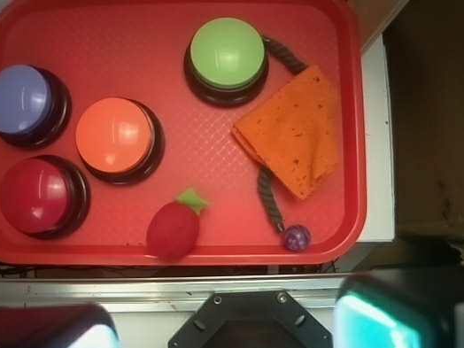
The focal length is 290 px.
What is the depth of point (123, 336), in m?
0.277
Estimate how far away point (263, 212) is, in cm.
29.5
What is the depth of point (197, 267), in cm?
29.0
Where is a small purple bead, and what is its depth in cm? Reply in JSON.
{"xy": [297, 236], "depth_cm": 28.1}
